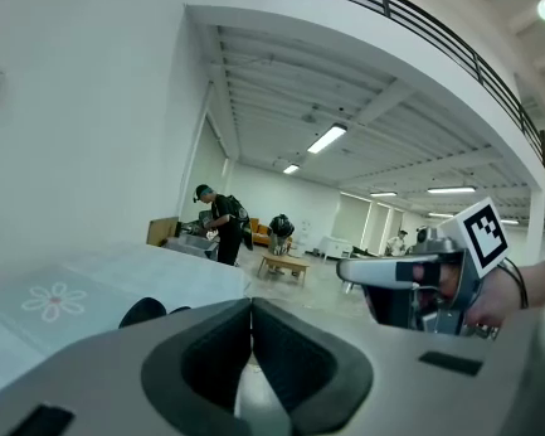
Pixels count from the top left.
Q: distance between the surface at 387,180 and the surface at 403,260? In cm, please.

They're about 473.7 cm apart.

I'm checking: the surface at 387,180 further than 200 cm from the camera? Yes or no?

Yes

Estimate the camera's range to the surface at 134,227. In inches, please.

Around 46.6 in.

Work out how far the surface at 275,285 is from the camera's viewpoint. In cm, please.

The depth is 331.3 cm.

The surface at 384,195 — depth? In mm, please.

I'd estimate 4385 mm.

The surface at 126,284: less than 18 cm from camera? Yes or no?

No

